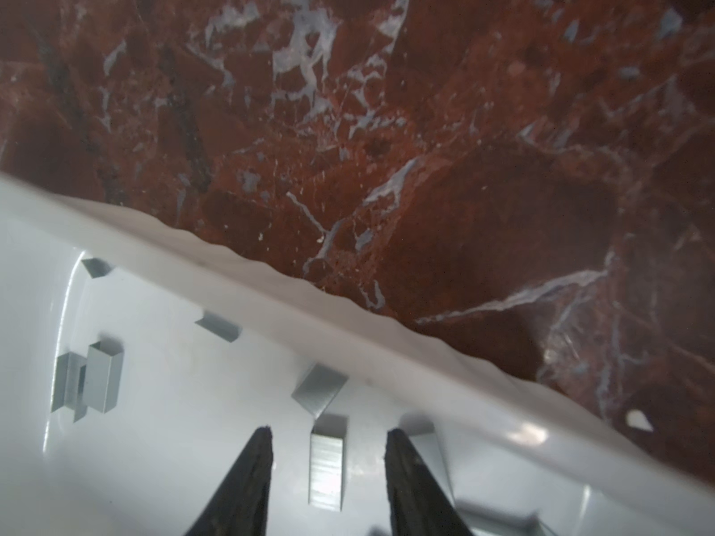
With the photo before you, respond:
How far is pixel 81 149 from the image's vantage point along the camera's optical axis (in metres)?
0.117

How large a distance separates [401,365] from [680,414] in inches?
4.50

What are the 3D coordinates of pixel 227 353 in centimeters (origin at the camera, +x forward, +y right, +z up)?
(11.5, -5.2, -3.2)

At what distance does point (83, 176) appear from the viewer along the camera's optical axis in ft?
0.386

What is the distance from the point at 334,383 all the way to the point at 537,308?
72 millimetres

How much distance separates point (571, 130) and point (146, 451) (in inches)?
7.78

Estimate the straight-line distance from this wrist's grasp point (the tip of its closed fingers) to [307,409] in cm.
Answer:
2.2

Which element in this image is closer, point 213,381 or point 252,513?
point 252,513

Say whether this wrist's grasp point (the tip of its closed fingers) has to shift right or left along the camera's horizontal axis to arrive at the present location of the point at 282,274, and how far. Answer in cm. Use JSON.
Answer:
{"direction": "left", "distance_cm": 1.7}

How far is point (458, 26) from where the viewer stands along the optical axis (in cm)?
9.9

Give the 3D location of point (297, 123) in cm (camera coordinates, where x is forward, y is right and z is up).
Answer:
(10.6, -2.2, 4.8)

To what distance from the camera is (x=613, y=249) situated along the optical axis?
10.1cm

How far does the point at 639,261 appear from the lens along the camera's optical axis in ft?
0.330

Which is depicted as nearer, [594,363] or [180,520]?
[594,363]

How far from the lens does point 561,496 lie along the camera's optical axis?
108 millimetres

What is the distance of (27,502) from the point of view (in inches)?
4.69

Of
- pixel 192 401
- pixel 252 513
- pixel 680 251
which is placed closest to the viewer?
pixel 252 513

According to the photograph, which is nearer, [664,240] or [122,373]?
[664,240]

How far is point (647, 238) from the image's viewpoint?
100 millimetres

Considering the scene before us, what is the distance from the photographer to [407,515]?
7.1 centimetres

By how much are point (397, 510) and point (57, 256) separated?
0.149 meters

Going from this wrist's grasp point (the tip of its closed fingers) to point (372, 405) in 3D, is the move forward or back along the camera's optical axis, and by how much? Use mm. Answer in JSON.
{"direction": "forward", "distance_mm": 18}

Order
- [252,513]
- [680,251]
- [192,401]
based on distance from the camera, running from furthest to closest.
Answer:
[192,401]
[680,251]
[252,513]

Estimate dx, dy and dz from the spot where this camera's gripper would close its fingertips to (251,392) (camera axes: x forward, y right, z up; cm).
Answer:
(2.3, -3.1, 0.5)

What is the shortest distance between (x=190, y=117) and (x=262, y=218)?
46 mm

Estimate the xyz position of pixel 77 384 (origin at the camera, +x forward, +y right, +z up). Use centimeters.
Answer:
(12.3, -12.7, -5.0)

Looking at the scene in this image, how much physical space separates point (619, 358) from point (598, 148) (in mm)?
61
